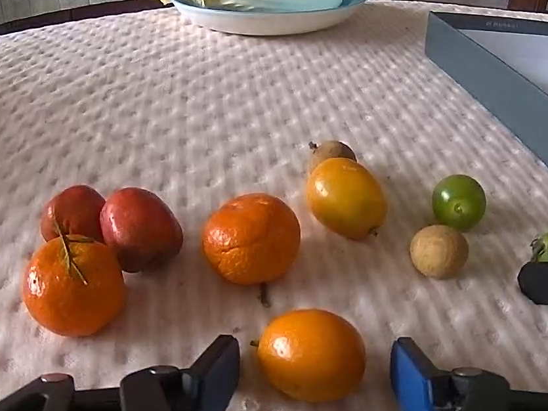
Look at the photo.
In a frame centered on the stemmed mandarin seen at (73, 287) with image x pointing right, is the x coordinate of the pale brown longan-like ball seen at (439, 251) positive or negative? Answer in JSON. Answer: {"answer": "positive"}
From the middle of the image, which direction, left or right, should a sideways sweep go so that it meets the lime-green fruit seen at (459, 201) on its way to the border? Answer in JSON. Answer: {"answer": "right"}
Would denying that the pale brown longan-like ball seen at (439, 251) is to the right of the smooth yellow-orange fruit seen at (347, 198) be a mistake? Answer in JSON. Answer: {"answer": "yes"}
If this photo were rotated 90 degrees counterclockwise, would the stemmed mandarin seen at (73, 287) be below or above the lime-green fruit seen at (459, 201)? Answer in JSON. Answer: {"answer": "below"}
